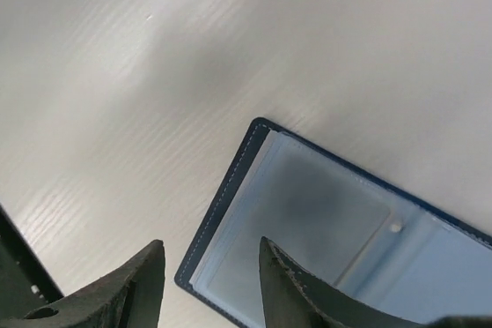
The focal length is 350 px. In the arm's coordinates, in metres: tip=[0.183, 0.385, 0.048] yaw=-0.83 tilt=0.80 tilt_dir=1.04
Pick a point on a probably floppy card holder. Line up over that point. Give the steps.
Probably floppy card holder: pixel (326, 215)
Going straight down, the gripper lands at: (229, 233)
Gap right in the picture ≈ 0.048 m
Gap up in the picture ≈ 0.012 m
Picture right, in the arm's axes = (cos(yaw), sin(yaw)) = (cos(-0.83), sin(-0.83)) = (0.675, -0.738)
Picture up, in the arm's axes = (-sin(yaw), cos(yaw)) = (0.738, 0.675)
Move = gap right * picture right + gap up * picture up = 0.048 * (0.675, -0.738) + 0.012 * (0.738, 0.675) = (0.041, -0.027) m
New position = tip + move = (0.183, 0.385) + (0.041, -0.027) = (0.224, 0.358) m
Distance to move = sqrt(0.041^2 + (-0.027)^2) = 0.049 m
Already lined up (within 0.02 m)? 0.049 >= 0.02, so no
